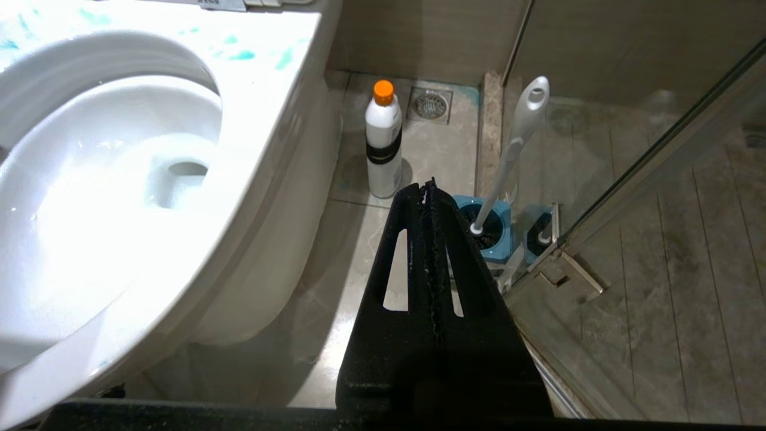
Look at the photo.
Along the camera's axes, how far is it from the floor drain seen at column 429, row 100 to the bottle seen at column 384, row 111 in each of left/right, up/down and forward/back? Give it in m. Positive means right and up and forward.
-0.108, -0.122, -0.342
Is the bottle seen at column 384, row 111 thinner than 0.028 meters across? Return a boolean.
False
